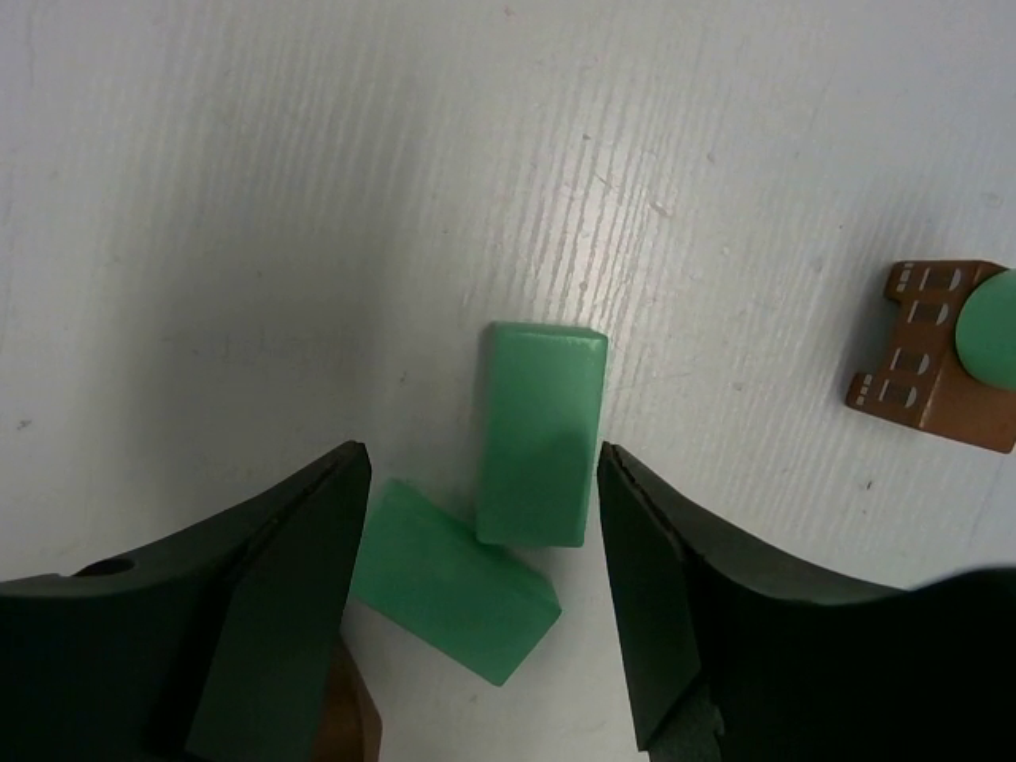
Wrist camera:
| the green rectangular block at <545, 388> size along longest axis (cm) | 5.9 |
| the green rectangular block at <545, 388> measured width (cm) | 2.9 |
